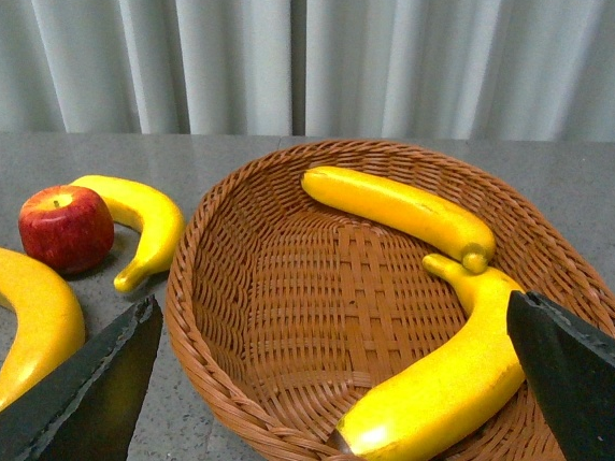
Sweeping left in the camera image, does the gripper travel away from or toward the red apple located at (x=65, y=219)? toward
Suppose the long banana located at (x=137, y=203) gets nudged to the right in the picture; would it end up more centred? yes
